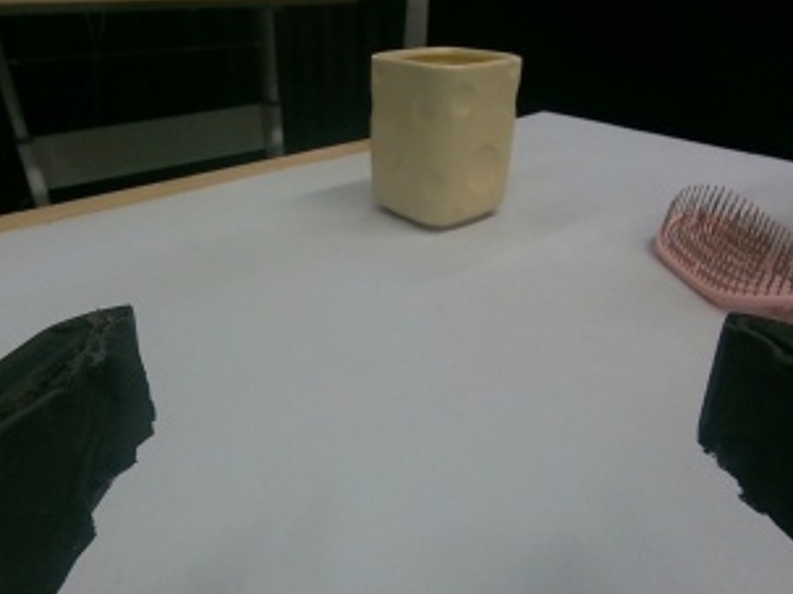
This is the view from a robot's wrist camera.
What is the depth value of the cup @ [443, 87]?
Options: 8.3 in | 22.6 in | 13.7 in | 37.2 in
13.7 in
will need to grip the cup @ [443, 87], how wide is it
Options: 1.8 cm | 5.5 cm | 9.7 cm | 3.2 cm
9.7 cm
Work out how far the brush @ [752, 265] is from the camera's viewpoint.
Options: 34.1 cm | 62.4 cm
34.1 cm
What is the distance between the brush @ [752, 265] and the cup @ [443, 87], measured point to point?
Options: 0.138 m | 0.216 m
0.216 m
